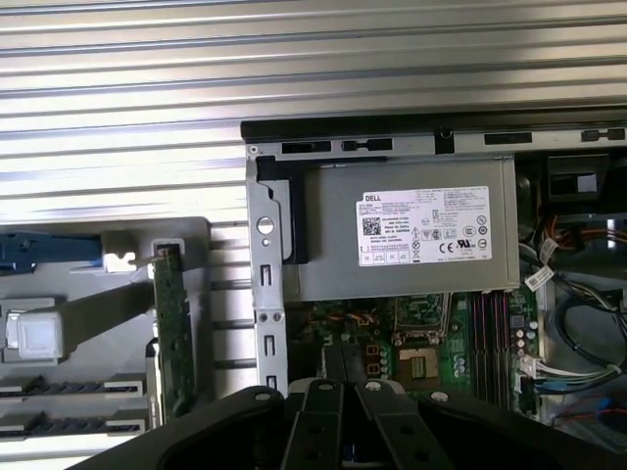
(1) What is the depth value of the surface at (482, 117), in centimeters? No need to be exact.
Solution: Approximately 21 centimeters.
(2) Looking at this photo, would you say the surface at (515, 256) is nearer to the camera than the surface at (115, 112)? (yes/no)
Solution: Yes.
(3) How far is the surface at (134, 273) from me, looking through this camera, in centimeters? No need to be exact.
Solution: Approximately 37 centimeters.
(4) How far would I have to move to get from the surface at (464, 214) to the surface at (70, 344) in a straight line, in centimeters? No need to be exact.
Solution: Approximately 26 centimeters.
(5) how far apart the surface at (515, 256) and the surface at (134, 273)
Use centimeters. No need to be exact.
Solution: Approximately 33 centimeters.
(6) Is the separation between the surface at (378, 329) and the camera under 20 centimeters? (yes/no)
Solution: No.
